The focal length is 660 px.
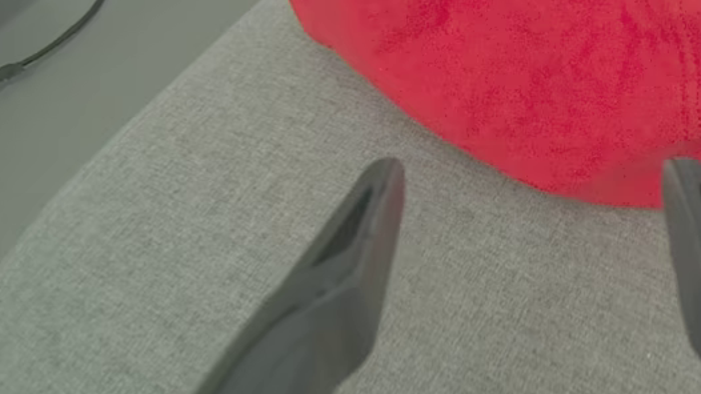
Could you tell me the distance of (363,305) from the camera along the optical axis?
88mm

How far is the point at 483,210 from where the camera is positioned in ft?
0.742

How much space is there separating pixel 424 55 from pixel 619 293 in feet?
0.335

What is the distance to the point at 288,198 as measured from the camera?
246 mm

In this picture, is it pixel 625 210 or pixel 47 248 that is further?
pixel 47 248

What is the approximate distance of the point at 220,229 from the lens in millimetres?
248

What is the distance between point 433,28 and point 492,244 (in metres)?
0.076

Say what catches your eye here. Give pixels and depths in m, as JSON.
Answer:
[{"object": "garment", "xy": [543, 13], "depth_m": 0.198}]

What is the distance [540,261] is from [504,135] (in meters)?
0.044

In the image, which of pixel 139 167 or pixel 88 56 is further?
pixel 88 56

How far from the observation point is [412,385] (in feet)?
0.688

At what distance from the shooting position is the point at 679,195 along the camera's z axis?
8.6cm

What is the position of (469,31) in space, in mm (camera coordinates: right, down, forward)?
(38, -55, 211)

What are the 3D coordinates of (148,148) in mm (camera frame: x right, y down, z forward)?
(-74, -20, 272)

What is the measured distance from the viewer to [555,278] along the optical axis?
0.211 metres

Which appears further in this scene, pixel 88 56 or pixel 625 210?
pixel 88 56

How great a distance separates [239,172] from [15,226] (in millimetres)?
451

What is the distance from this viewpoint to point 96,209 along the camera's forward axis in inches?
10.47
